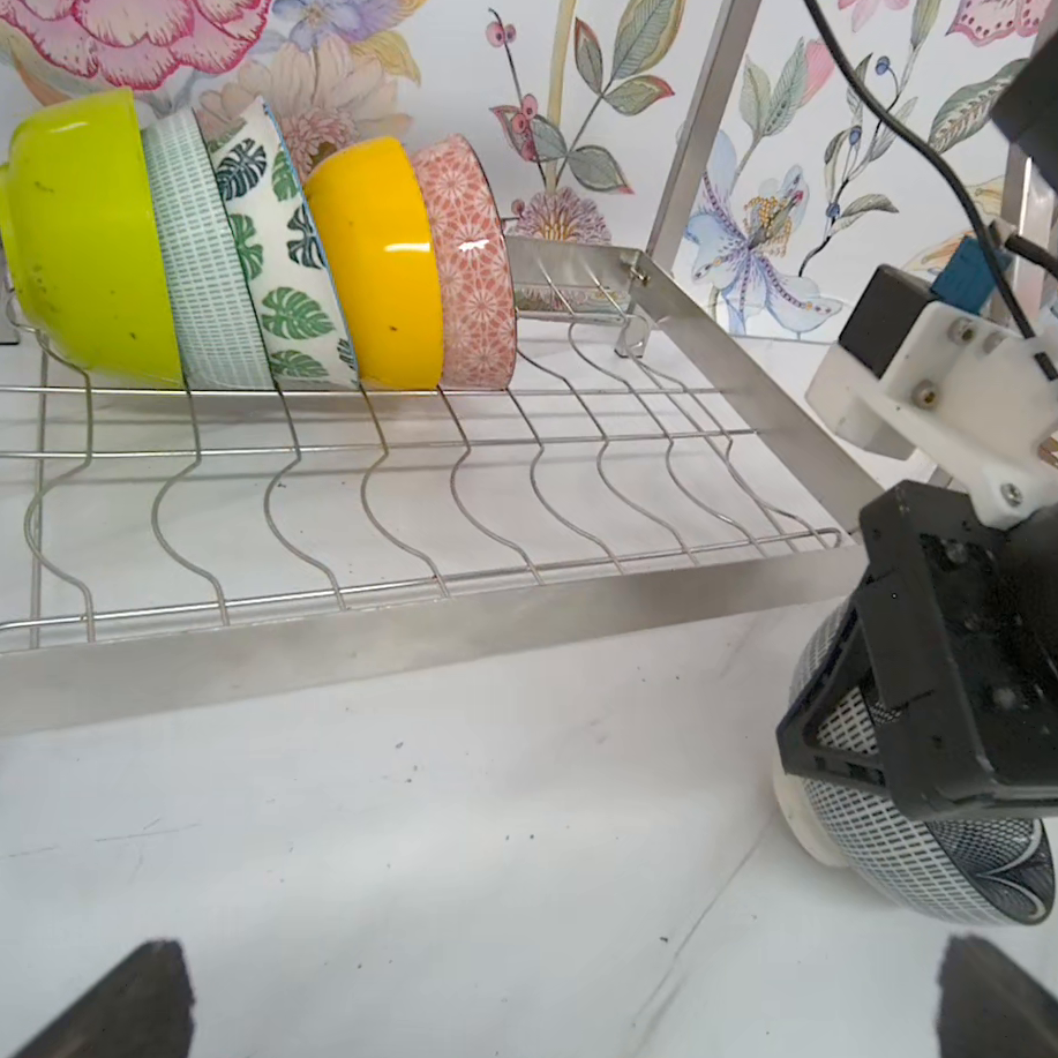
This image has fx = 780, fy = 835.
Seen from the camera, the lime-yellow bowl seen at (73, 194) lies at a depth of 280 mm.
The breadth of the lime-yellow bowl seen at (73, 194) is about 57 mm.
